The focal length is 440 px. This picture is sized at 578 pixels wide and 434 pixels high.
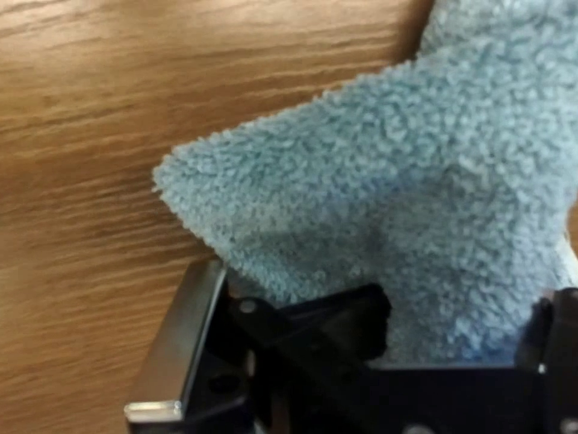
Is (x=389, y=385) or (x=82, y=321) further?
(x=82, y=321)

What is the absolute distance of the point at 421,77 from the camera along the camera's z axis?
12.2 centimetres

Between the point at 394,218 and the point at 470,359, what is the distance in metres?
0.048

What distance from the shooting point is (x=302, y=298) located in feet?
0.398

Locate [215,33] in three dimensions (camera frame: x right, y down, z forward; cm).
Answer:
(-2.1, -5.4, 13.3)

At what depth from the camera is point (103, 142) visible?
0.141 metres

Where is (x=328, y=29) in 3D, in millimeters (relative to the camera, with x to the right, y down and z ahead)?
(12, -57, 133)

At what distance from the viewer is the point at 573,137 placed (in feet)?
0.379

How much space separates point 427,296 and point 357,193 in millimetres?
38

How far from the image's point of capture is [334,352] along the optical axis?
0.294 feet

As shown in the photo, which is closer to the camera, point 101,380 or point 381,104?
point 381,104

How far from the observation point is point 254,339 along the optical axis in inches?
4.27

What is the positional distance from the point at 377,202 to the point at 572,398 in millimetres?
74

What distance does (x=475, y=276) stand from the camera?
12.4 centimetres

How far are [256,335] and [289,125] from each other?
6.1cm

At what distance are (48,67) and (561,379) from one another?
151mm

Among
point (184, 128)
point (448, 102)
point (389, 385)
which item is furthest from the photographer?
point (184, 128)

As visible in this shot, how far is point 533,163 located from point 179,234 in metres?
0.111

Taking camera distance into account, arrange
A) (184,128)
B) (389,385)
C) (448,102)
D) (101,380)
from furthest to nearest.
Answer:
(101,380), (184,128), (448,102), (389,385)

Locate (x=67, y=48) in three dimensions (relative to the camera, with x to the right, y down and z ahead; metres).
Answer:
(-0.063, -0.049, 0.133)

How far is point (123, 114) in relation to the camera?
5.46 inches

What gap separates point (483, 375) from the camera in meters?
0.088
